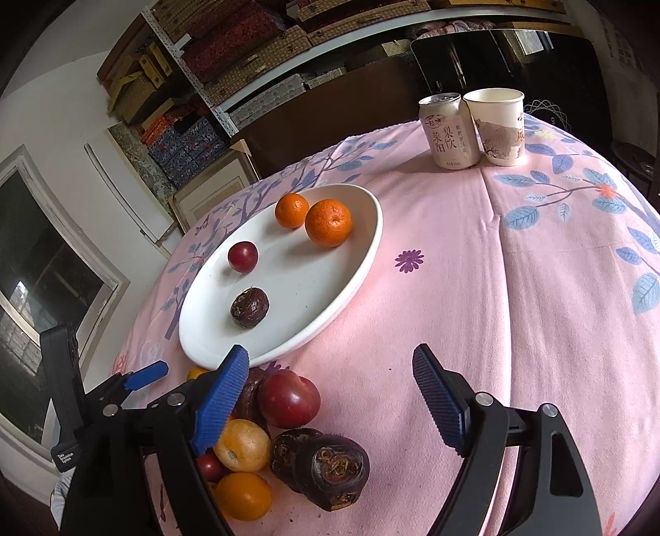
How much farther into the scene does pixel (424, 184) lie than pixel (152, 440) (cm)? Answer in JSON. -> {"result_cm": 21.7}
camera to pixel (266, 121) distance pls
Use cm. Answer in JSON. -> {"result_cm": 97.1}
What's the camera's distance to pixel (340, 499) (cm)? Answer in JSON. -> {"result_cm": 9.4}
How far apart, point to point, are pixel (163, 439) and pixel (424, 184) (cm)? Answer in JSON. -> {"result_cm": 31.4}
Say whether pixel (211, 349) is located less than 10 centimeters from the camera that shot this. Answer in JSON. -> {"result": false}
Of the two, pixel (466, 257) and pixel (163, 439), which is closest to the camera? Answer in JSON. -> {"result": "pixel (163, 439)"}
